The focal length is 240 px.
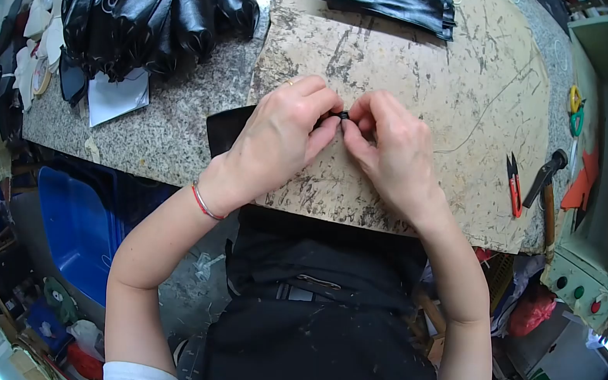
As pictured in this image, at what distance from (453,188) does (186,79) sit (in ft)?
1.13

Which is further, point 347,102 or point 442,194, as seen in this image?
point 347,102

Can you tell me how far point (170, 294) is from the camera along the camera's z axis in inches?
44.03

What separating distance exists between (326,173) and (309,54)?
128 mm

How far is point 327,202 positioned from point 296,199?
1.33 inches

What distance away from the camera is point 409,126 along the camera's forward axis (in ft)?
0.58

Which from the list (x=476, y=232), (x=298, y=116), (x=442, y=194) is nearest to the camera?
(x=298, y=116)

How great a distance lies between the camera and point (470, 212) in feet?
0.86

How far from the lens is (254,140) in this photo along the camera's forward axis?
0.18m

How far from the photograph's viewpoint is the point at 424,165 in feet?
0.62

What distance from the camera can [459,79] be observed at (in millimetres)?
221

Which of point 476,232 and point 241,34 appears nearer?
point 241,34

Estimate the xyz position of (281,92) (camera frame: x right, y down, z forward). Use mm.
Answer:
(-17, -75, 172)

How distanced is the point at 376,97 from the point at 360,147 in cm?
4.9

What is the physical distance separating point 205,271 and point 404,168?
3.764 feet

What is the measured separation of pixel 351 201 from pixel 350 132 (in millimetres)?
79

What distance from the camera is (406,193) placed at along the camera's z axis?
0.20m

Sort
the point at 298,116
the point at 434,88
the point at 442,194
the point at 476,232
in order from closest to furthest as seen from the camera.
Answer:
the point at 298,116 → the point at 442,194 → the point at 434,88 → the point at 476,232

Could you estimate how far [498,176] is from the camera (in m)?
0.25

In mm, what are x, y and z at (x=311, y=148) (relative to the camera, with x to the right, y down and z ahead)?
(7, -36, 206)

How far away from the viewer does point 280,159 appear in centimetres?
18.0

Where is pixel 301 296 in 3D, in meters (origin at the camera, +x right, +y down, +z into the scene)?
(-0.002, 0.143, 0.299)
